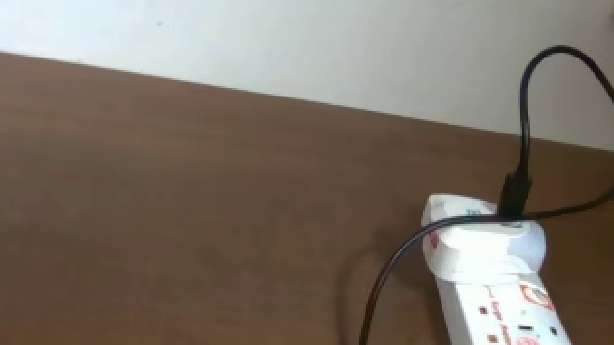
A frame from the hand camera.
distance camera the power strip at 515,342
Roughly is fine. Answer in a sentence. From where the picture was taken, the power strip at 515,342 is about 33 centimetres away.
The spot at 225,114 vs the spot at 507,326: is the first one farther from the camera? yes
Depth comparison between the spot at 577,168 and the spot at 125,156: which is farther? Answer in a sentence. As for the spot at 577,168 and the spot at 125,156, the farther away is the spot at 577,168.
